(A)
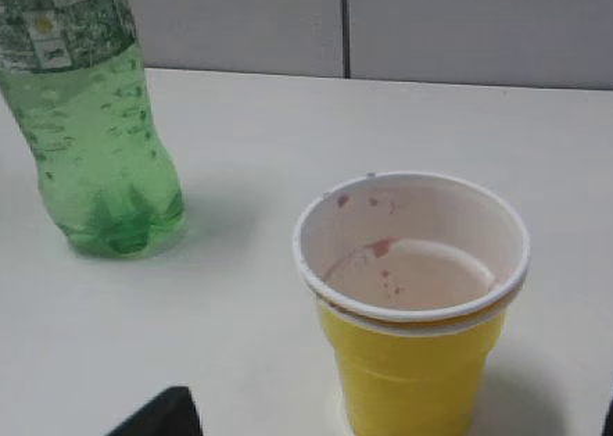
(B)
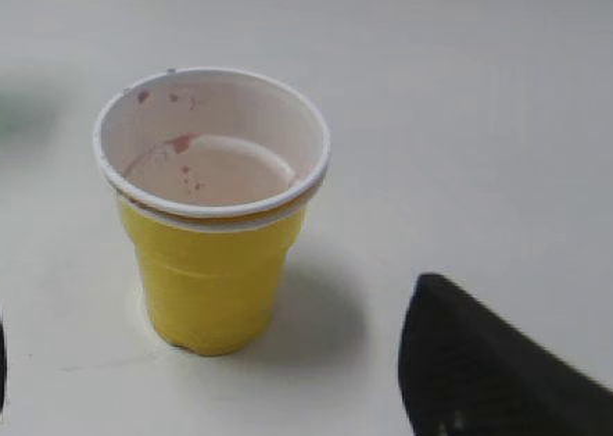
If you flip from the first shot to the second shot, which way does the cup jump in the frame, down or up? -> Up
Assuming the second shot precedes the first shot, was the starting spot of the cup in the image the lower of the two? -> No
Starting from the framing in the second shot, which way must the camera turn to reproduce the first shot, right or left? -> Left
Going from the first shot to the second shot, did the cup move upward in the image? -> Yes
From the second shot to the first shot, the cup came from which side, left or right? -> Left
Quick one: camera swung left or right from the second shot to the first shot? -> Left
